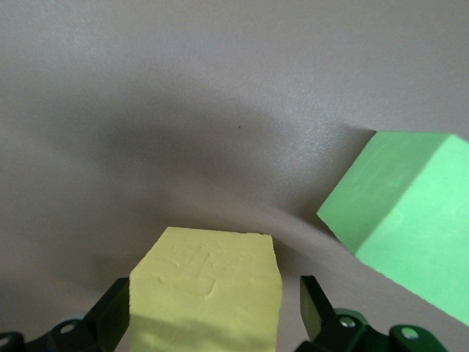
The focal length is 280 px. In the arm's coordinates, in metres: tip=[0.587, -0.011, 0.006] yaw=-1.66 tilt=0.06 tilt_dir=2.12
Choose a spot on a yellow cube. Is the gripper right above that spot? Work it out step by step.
Yellow cube: pixel (208, 294)
Where the gripper would land: (217, 280)
Offset right in the picture ~ 0.002 m
Offset up in the picture ~ 0.020 m (measured in the arm's xy plane; from this camera angle, the point appears below the landing spot)
Picture right, in the arm's axes = (cos(yaw), sin(yaw)) = (cos(-1.66), sin(-1.66)) = (-0.089, -0.996)
Picture up, in the arm's axes = (-sin(yaw), cos(yaw)) = (0.996, -0.089)
Move = offset right * picture right + offset up * picture up = 0.002 * (-0.089, -0.996) + 0.020 * (0.996, -0.089) = (0.020, -0.004) m
Goal = tip + move = (0.587, -0.011) + (0.020, -0.004) = (0.607, -0.015) m
Length of the move = sqrt(0.020**2 + (-0.004)**2) = 0.02040 m
Lined up (within 0.02 m)? 0.02040 >= 0.02, so no
